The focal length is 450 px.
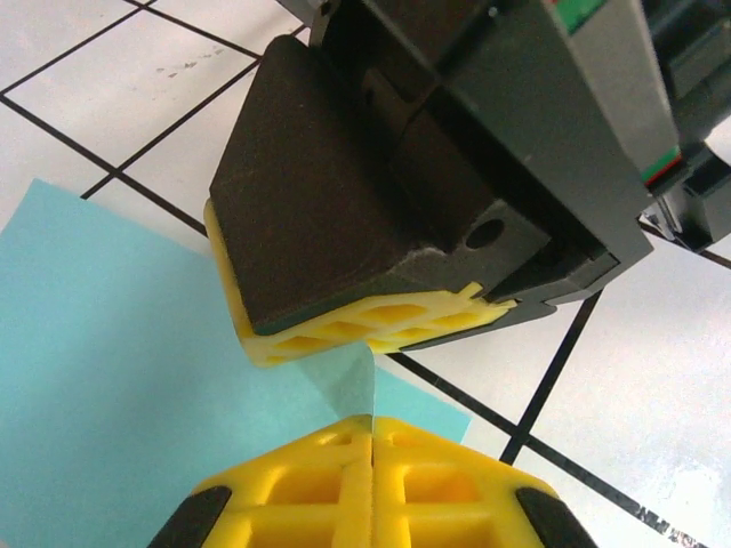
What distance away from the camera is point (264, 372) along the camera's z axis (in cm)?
15.4

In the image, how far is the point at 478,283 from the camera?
7.3 cm

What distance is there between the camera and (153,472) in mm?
139

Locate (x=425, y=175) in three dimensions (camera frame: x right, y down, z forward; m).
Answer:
(0.009, -0.015, 0.065)

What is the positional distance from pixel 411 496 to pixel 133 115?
23.0 centimetres

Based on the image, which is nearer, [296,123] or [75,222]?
[296,123]

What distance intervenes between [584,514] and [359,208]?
0.12 meters

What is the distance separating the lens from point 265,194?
0.08m

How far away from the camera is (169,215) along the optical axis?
0.19 metres

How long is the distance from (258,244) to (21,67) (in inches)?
10.48

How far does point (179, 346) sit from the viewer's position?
0.16 meters

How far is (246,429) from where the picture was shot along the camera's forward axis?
0.14 meters

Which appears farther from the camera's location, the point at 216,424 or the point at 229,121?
the point at 229,121

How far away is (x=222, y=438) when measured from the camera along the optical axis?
0.468 ft

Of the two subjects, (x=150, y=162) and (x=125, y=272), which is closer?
(x=125, y=272)

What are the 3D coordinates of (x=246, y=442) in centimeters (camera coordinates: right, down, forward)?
(-3.7, 5.2, 14.2)

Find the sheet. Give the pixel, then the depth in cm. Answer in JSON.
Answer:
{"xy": [114, 388], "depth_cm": 15.3}

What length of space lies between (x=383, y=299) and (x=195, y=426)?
105 millimetres
